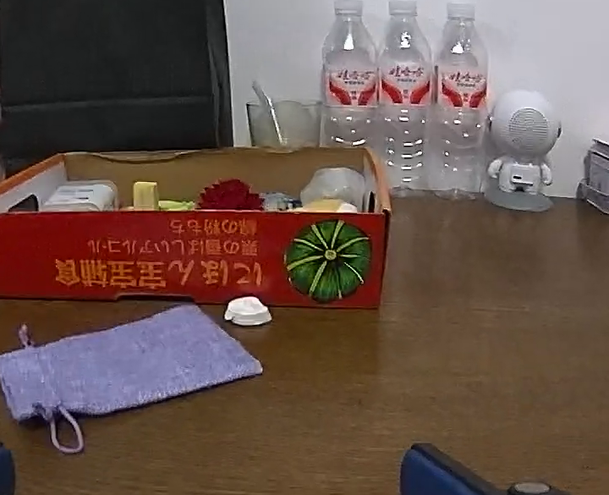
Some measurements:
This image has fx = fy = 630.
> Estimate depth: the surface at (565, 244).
573 mm.
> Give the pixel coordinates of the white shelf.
No white shelf in view, so I can't say.
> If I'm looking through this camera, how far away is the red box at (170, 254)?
423 mm.
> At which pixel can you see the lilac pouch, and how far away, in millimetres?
(128, 372), 341 mm
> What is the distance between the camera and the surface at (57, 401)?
305 mm.
